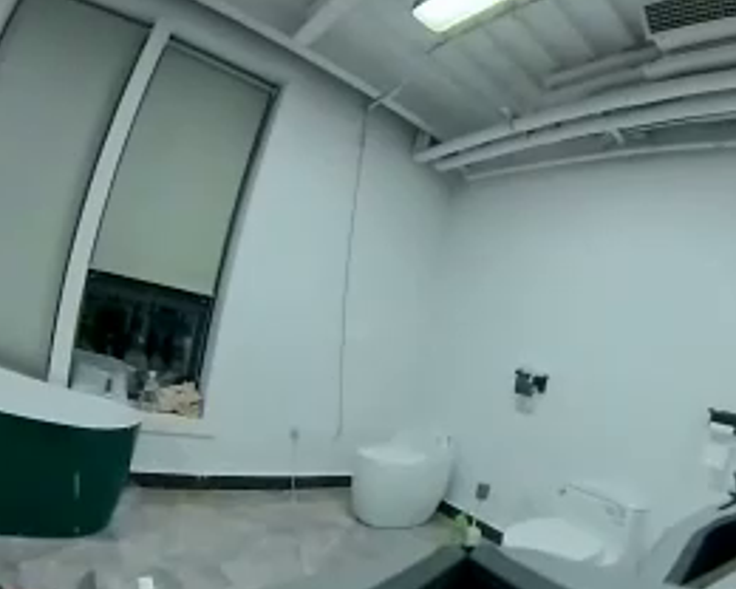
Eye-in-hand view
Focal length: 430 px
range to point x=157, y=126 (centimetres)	245
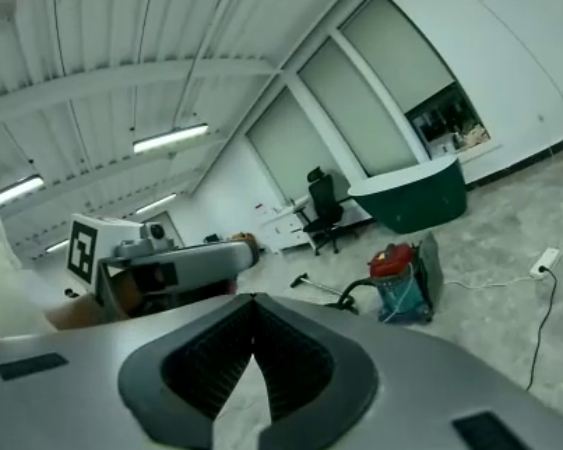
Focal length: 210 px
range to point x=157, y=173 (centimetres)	404
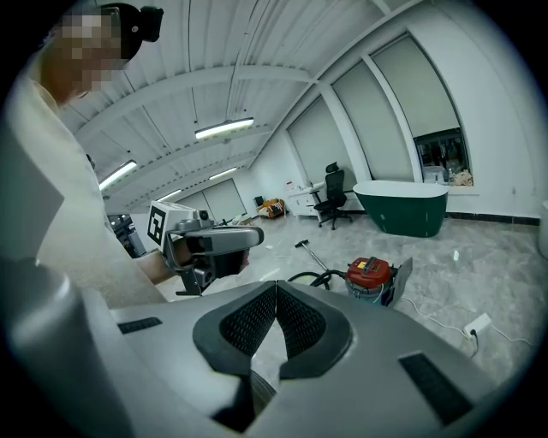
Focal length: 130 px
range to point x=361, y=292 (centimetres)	64
